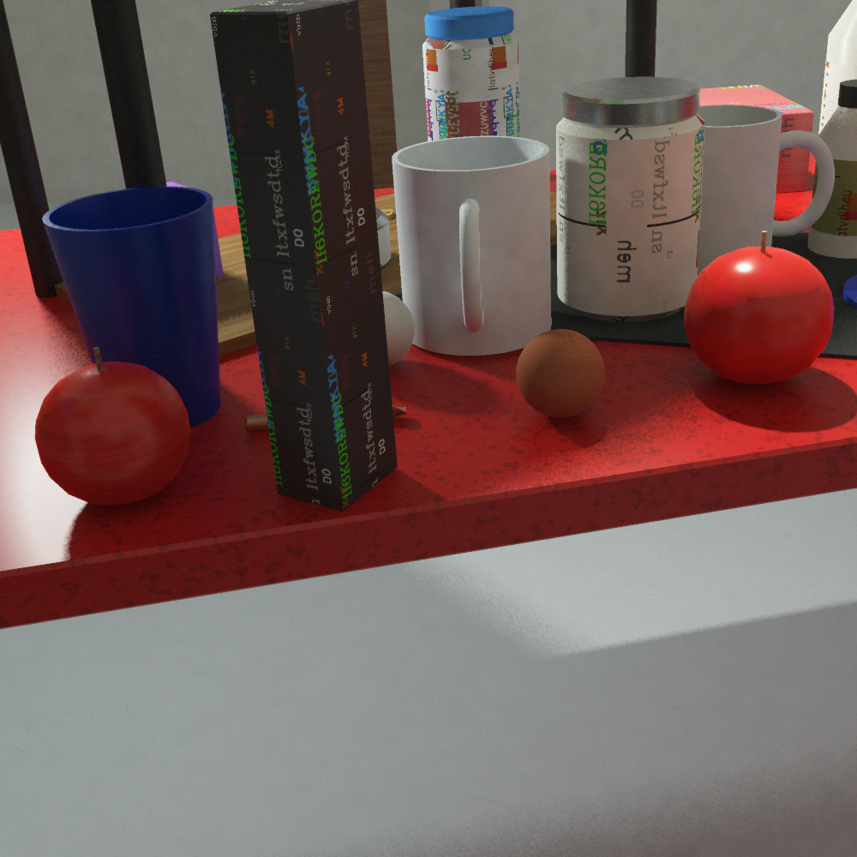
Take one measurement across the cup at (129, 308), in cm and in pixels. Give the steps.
Actual size ≈ 6.6 cm
Edges: (75, 311), (216, 305)
Size in the image = √((216 - 75)² + (311 - 305)²) = 141 px
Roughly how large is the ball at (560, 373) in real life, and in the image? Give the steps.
Actual size ≈ 4.2 cm
Edges: (516, 373), (604, 373)
Size in the image = 604 - 516 = 88 px
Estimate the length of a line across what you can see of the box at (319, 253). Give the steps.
Actual size ≈ 5.5 cm
Edges: (245, 264), (378, 246)
Size in the image = √((378 - 245)² + (264 - 246)²) = 134 px
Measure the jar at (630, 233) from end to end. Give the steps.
Actual size ≈ 14.0 cm
Edges: (630, 77), (630, 321)
Size in the image = 321 - 77 = 244 px
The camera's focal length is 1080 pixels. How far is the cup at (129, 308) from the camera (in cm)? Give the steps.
Depth = focal length × actual size / size in the image = 1080 × 6.6 / 141 = 50.6 cm
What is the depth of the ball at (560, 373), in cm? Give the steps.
Depth = focal length × actual size / size in the image = 1080 × 4.2 / 88 = 51.5 cm
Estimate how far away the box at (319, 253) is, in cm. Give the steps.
Depth = focal length × actual size / size in the image = 1080 × 5.5 / 134 = 44.3 cm
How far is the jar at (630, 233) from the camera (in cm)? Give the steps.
Depth = focal length × actual size / size in the image = 1080 × 14.0 / 244 = 62.0 cm
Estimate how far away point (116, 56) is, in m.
0.529
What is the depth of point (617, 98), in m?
0.577
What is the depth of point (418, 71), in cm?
343.8
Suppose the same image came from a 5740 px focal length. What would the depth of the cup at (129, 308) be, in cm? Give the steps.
Depth = focal length × actual size / size in the image = 5740 × 6.6 / 141 = 268.7 cm
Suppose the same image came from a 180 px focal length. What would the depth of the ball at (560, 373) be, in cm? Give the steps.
Depth = focal length × actual size / size in the image = 180 × 4.2 / 88 = 8.6 cm
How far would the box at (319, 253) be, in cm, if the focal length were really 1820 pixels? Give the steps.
Depth = focal length × actual size / size in the image = 1820 × 5.5 / 134 = 74.7 cm
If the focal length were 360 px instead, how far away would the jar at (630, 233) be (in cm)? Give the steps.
Depth = focal length × actual size / size in the image = 360 × 14.0 / 244 = 20.7 cm
